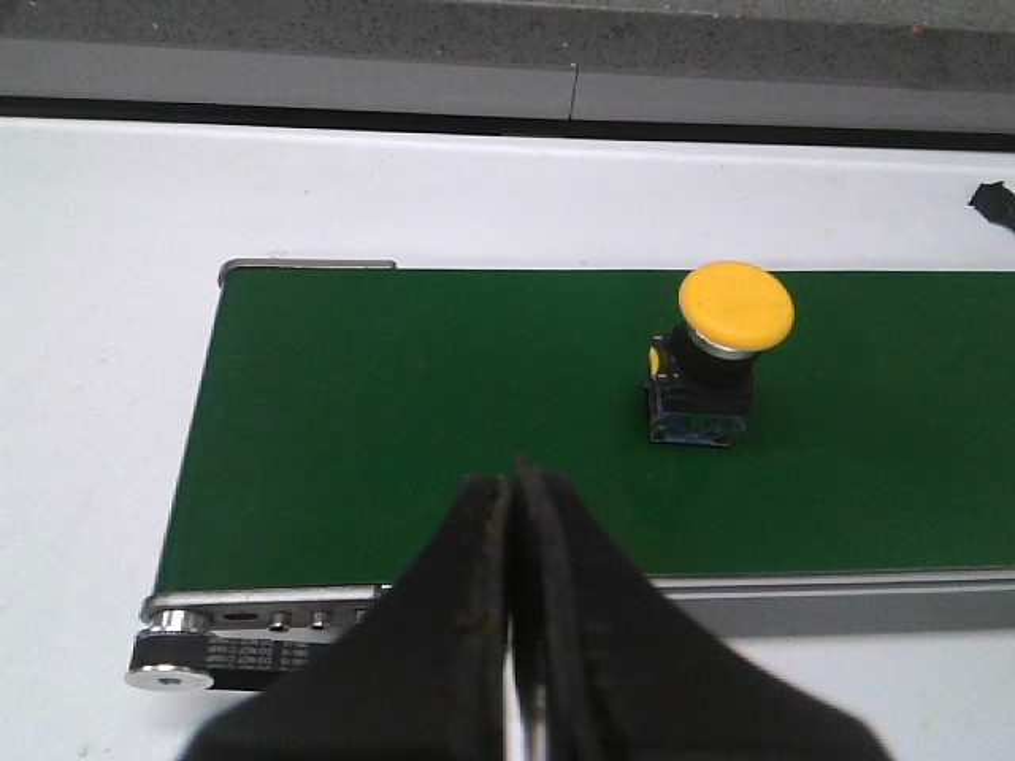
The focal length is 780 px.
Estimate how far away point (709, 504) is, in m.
0.29
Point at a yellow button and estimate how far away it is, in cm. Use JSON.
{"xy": [735, 302], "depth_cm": 26.6}
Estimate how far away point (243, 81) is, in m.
0.50
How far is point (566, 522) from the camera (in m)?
0.10
